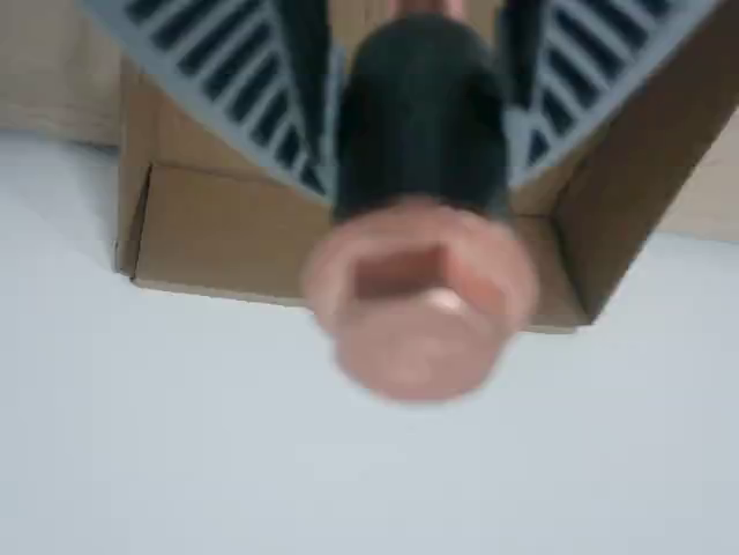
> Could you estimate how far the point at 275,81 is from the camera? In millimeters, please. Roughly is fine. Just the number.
75
